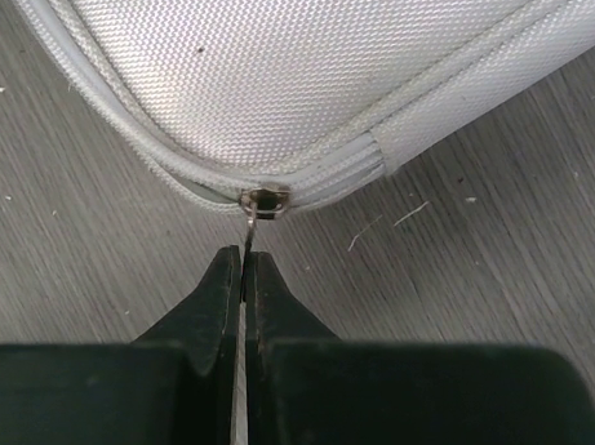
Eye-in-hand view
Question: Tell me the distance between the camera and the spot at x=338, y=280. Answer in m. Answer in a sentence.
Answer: The distance from the camera to the spot at x=338, y=280 is 0.223 m.

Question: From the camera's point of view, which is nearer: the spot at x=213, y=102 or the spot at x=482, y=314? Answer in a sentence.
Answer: Between the spot at x=213, y=102 and the spot at x=482, y=314, the one closer to the camera is the spot at x=213, y=102.

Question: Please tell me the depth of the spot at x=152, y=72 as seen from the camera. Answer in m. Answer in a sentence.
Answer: The depth of the spot at x=152, y=72 is 0.128 m.

